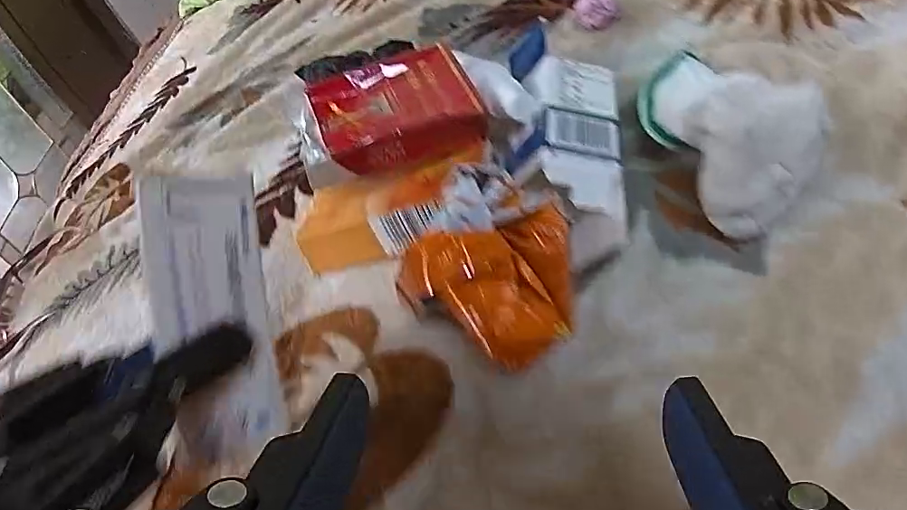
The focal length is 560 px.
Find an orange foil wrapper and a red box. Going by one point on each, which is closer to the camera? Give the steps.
Orange foil wrapper: at (502, 283), depth ≈ 18.4 cm
Red box: at (396, 111), depth ≈ 24.9 cm
Depths: 18.4 < 24.9
Closer: orange foil wrapper
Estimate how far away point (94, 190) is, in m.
0.441
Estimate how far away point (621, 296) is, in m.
0.216
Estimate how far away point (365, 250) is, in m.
0.264
